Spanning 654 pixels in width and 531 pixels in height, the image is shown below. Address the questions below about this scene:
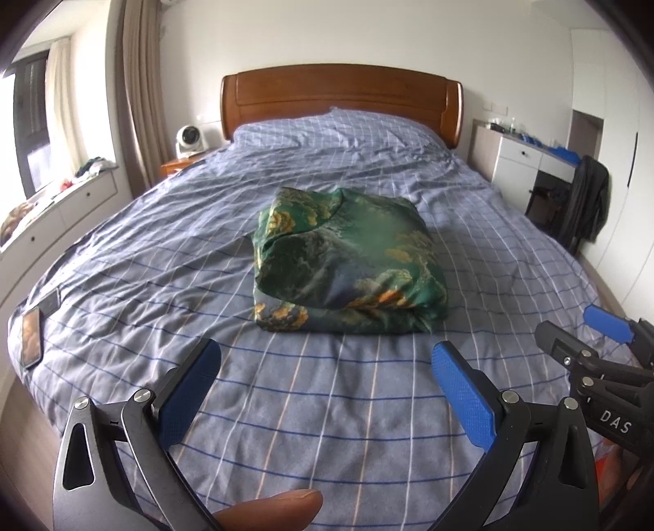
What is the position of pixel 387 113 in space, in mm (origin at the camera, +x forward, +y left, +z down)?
(1555, -455, -1154)

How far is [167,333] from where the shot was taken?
30.8 cm

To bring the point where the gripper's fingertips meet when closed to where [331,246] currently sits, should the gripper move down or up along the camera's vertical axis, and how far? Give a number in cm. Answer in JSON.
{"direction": "up", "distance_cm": 6.4}

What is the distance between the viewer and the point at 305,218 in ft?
1.143

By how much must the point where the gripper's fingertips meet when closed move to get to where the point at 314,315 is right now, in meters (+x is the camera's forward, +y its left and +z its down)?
(0.183, 0.014, 0.021)

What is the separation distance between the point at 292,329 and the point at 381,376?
0.129m

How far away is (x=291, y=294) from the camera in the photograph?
0.896ft

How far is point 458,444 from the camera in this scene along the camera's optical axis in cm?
19.8

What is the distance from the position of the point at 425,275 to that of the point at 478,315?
15.7cm

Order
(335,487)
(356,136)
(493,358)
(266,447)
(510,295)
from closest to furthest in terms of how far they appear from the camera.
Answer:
1. (335,487)
2. (266,447)
3. (493,358)
4. (510,295)
5. (356,136)

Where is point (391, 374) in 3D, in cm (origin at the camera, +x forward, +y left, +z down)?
(28.4, -8.0, 12.6)

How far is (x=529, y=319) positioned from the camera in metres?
0.339

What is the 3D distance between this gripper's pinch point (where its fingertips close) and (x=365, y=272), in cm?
16.4

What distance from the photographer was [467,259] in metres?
0.492

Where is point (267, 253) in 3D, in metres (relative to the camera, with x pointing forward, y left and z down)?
(0.270, 0.064, -0.019)

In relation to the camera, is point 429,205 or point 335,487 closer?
point 335,487

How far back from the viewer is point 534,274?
0.462 meters

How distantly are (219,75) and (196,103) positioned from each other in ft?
1.152

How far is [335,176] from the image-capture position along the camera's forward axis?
91.5 cm

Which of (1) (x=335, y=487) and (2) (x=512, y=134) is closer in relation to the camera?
(1) (x=335, y=487)

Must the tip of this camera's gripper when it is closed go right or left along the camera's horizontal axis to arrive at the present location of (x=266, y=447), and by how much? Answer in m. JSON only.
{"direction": "left", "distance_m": 0.061}

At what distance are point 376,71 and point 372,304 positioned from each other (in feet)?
6.162

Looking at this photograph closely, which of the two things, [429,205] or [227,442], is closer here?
[227,442]

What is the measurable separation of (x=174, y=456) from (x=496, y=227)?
2.890ft

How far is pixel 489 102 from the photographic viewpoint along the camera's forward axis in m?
1.421

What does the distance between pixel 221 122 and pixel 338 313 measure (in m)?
2.060

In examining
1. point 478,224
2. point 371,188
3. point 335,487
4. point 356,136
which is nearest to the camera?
point 335,487
